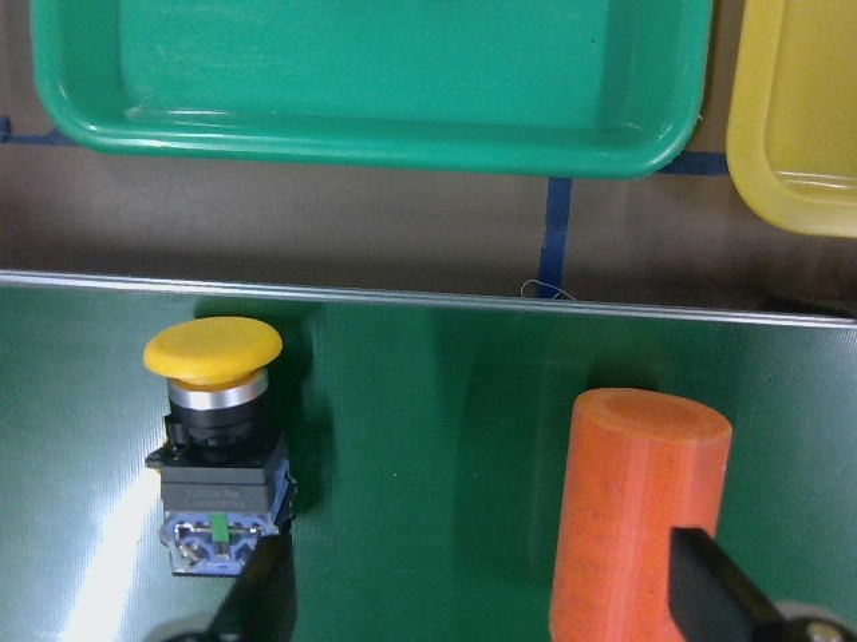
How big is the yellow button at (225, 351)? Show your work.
Physical size ≈ 3.9 cm
Endpoints: (145, 351), (280, 351)
Apparent size = 280 - 145 = 135 px
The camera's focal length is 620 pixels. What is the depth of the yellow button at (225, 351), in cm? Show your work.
Depth = focal length × physical size / apparent size = 620 × 3.9 / 135 = 17.9 cm
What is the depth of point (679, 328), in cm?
20.3
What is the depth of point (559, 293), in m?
0.271
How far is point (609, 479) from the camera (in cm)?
17.5
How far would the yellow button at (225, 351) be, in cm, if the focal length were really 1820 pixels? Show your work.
Depth = focal length × physical size / apparent size = 1820 × 3.9 / 135 = 52.6 cm
